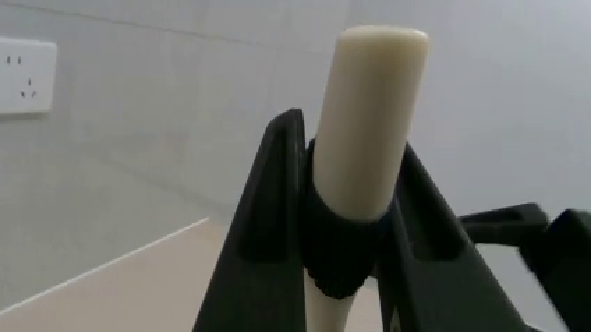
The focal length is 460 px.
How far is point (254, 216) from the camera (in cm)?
8.3
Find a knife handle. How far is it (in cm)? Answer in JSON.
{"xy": [368, 106], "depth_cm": 6.8}
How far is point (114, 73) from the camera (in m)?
0.669
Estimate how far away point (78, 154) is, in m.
0.651
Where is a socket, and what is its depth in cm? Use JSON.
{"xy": [18, 76], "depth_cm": 52.8}
